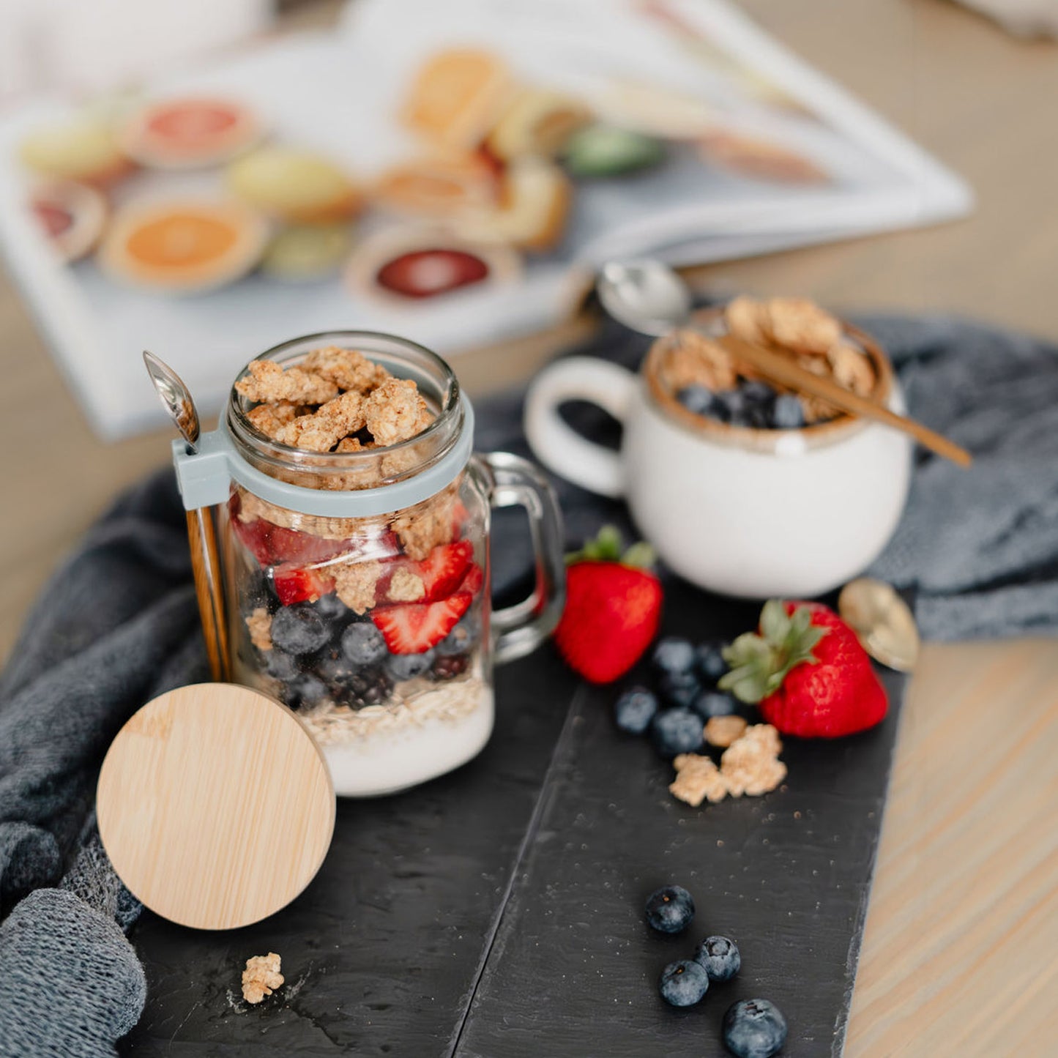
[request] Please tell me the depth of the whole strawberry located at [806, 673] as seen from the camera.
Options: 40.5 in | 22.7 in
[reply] 22.7 in
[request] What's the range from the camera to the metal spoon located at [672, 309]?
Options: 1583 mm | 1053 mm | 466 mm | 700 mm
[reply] 700 mm
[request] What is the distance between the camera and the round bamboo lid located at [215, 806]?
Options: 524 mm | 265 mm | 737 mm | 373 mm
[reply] 524 mm
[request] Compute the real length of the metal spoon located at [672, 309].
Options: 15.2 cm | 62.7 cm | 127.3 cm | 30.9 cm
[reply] 15.2 cm
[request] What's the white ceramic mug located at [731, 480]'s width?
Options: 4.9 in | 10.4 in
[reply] 4.9 in
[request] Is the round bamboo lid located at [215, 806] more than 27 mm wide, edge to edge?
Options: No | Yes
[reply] Yes
